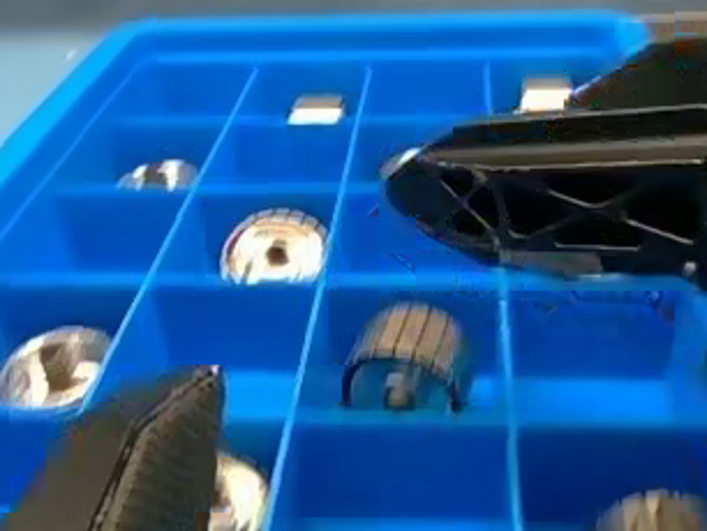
A string stretched from the spot at pixel x=252, y=70 to the spot at pixel x=79, y=379 would measure 18 cm.
The spot at pixel x=430, y=188 has a depth from the camera of 18 cm.
Out of the spot at pixel x=252, y=70 and the spot at pixel x=296, y=206, closest to the camera is the spot at pixel x=296, y=206.
The straight-line distance between the spot at pixel x=430, y=188 and the spot at pixel x=296, y=206 is 13 cm.
